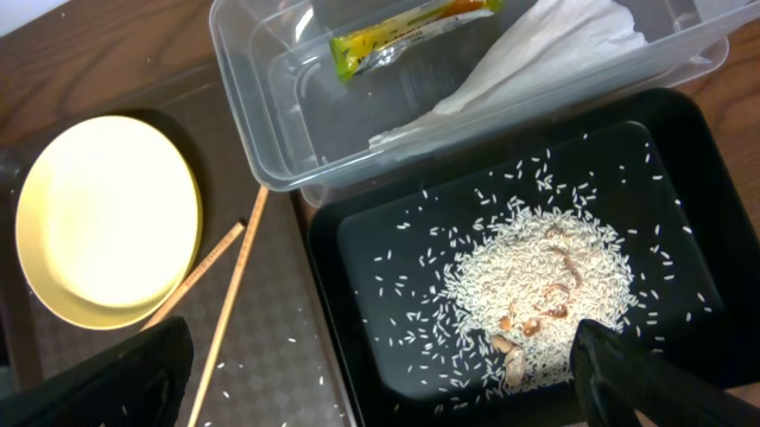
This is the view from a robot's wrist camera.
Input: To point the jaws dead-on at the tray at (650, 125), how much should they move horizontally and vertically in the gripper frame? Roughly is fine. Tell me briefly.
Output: You'd go 20 centimeters right and 1 centimeter up.
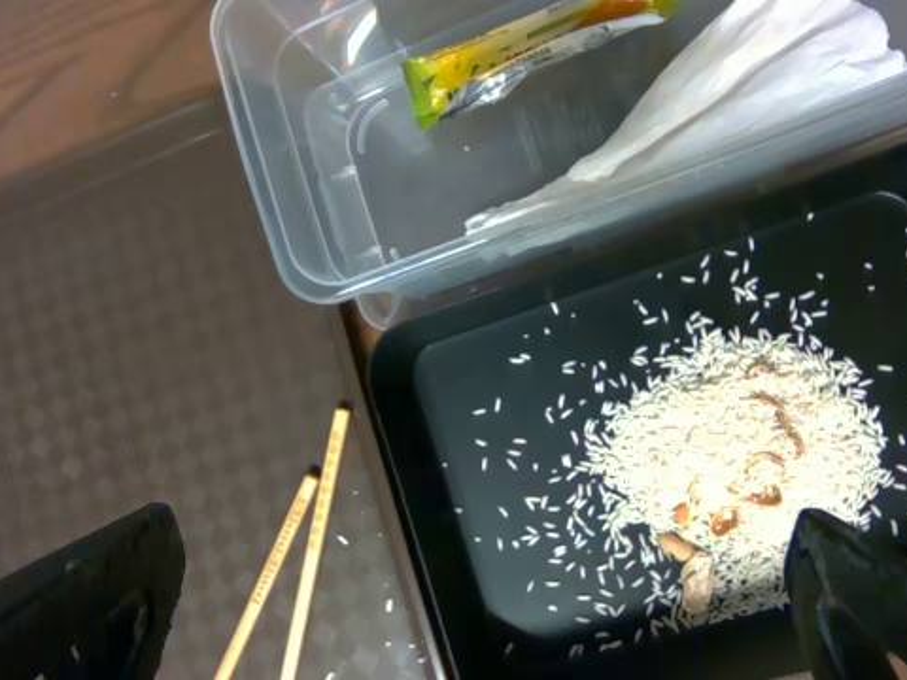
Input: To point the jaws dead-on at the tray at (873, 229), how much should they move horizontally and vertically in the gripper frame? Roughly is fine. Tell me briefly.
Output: You'd go 18 centimeters right and 0 centimeters up.
